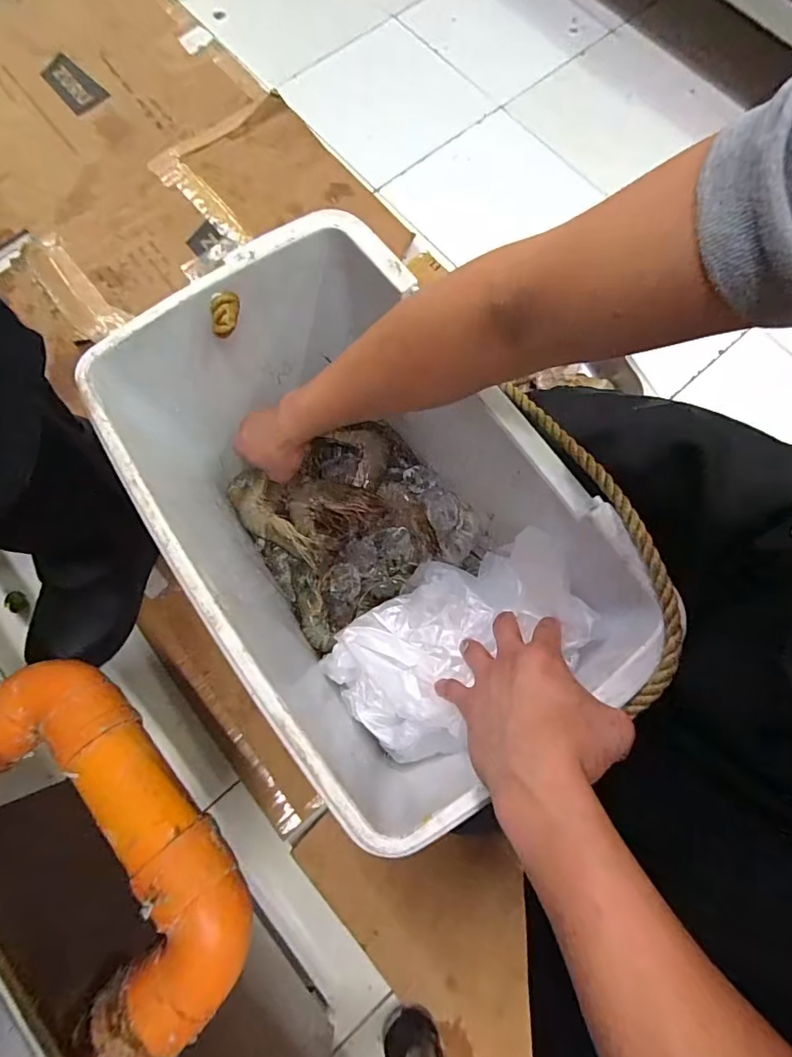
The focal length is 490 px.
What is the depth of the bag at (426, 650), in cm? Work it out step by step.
Endpoints: (348, 712), (562, 550)
Physical span ≈ 23.9 cm
Span in the image = √((562 - 348)² + (712 - 550)²) = 268 px
Depth = focal length × physical span / span in the image = 490 × 23.9 / 268 = 43.7 cm
